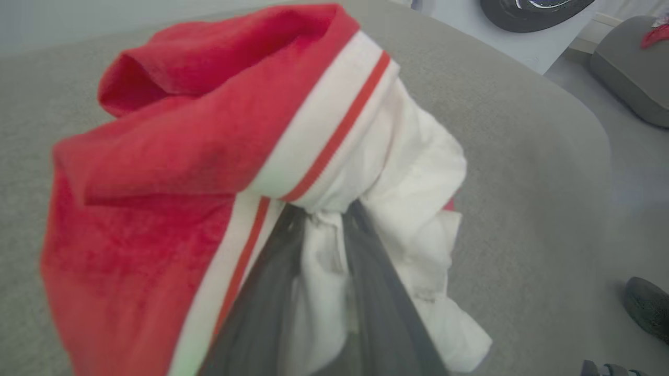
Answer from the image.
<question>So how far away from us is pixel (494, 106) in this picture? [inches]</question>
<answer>10.9 in</answer>
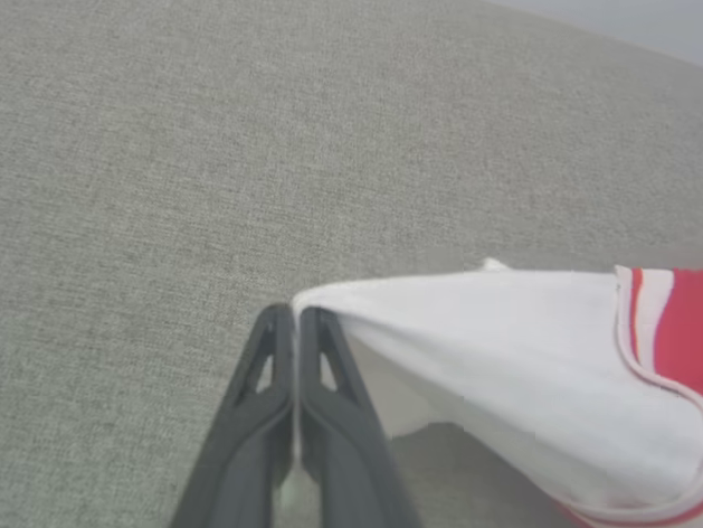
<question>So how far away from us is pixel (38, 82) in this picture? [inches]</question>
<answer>9.1 in</answer>
